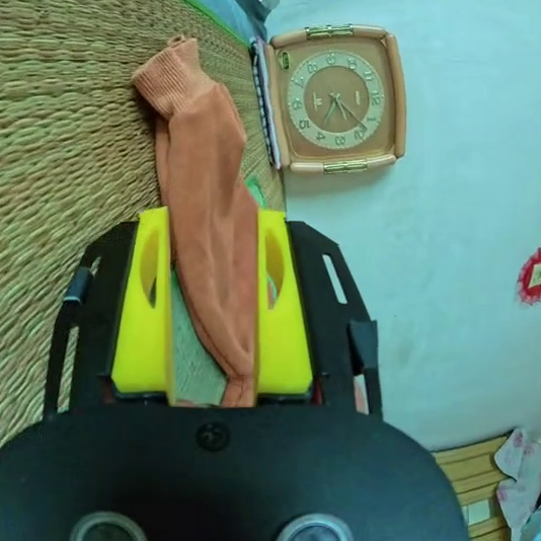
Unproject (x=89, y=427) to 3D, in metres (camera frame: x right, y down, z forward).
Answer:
(-0.035, 0.034, 0.047)

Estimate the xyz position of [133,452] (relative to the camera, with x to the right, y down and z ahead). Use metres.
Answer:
(-0.024, 0.037, 0.046)

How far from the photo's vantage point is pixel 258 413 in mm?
57

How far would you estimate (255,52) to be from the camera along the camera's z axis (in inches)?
22.54

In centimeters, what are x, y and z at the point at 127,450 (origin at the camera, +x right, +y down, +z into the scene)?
(-2.6, 3.7, 4.6)

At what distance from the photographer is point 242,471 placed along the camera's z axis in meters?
0.048

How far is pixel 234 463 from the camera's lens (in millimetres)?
49

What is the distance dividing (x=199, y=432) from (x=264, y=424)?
0.013 meters

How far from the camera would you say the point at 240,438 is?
0.173ft

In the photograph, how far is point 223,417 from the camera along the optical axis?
5.5 centimetres

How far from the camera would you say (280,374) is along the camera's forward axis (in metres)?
0.072

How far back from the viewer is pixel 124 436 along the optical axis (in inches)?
1.88

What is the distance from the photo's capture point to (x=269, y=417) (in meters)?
0.057
